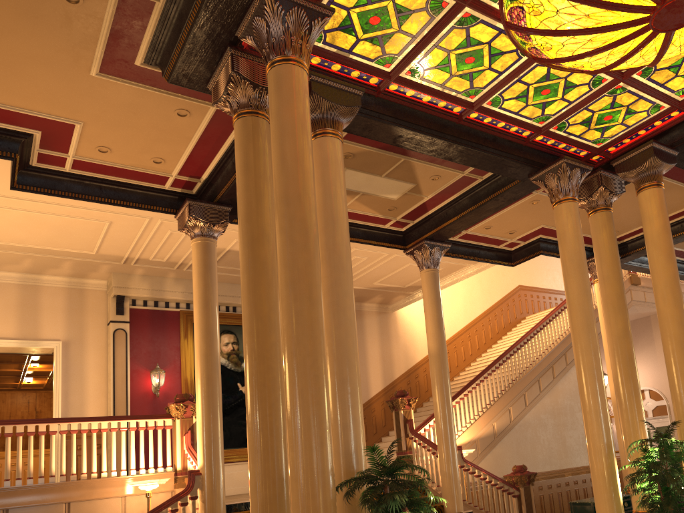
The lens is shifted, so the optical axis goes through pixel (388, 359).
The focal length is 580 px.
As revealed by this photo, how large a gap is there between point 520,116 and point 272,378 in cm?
492

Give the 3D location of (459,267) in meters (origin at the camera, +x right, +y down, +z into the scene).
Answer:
(1.68, -2.21, 13.89)

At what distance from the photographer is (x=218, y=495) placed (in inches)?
310

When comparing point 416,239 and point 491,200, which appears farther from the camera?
point 416,239

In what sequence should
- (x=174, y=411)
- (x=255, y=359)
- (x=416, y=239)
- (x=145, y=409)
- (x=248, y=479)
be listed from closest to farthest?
1. (x=255, y=359)
2. (x=174, y=411)
3. (x=416, y=239)
4. (x=145, y=409)
5. (x=248, y=479)

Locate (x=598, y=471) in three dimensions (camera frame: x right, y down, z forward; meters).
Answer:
(2.81, 1.48, 7.70)

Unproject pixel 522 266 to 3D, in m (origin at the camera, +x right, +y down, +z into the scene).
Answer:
(4.66, -3.29, 20.34)

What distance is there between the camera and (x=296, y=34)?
16.3 feet

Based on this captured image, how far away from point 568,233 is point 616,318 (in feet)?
4.80

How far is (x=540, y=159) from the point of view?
8.43 m

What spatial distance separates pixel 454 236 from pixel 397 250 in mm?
1402

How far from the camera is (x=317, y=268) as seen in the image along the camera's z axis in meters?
4.70

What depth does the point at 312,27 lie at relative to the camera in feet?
16.5

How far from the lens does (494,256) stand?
41.1ft

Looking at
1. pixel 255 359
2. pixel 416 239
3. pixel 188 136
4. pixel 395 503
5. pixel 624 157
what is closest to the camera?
pixel 395 503

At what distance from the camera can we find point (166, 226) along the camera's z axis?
1010cm

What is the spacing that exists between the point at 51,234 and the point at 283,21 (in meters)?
7.07

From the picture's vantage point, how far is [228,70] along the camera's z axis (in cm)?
547

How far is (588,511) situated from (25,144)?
10.3 metres

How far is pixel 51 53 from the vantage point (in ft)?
18.7

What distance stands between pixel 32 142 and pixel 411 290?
9760 millimetres

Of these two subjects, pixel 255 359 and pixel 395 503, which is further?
pixel 255 359

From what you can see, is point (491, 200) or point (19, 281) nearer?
point (491, 200)
